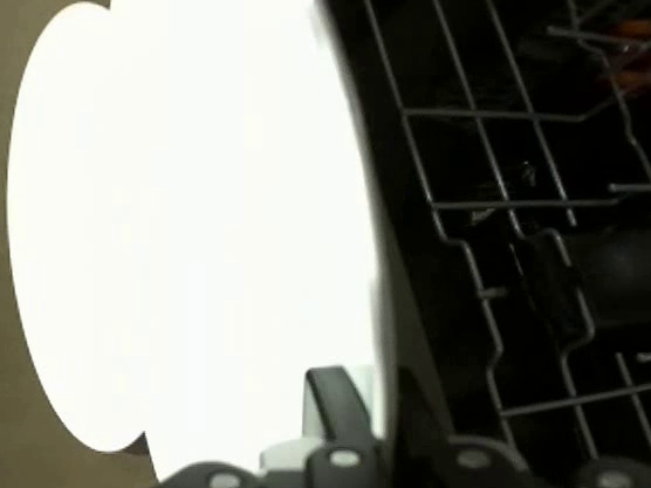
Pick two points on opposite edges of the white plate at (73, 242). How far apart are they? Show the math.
True size ≈ 19.6 cm
Edge pixels: (46, 27), (107, 451)
Size in the image = √((107 − 46)² + (451 − 27)²) = 428 px
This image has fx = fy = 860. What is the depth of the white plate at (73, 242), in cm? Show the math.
Depth = focal length × true size ÷ size in the image = 860 × 19.6 ÷ 428 = 39.4 cm
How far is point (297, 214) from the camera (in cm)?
18.9
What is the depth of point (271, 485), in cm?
12.9
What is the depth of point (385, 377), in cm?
14.4
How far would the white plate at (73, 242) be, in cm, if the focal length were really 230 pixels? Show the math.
Depth = focal length × true size ÷ size in the image = 230 × 19.6 ÷ 428 = 10.5 cm
